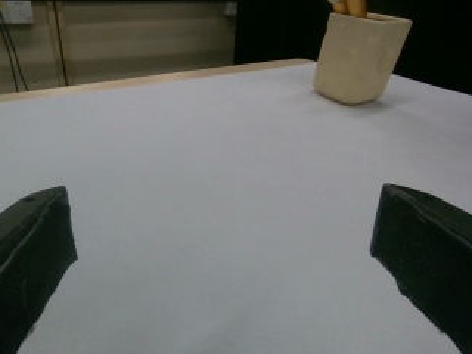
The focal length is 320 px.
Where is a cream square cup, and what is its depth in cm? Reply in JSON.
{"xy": [363, 40], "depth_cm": 39.7}
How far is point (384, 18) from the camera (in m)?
0.438
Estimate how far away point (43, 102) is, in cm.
39.4
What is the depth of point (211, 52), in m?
1.844
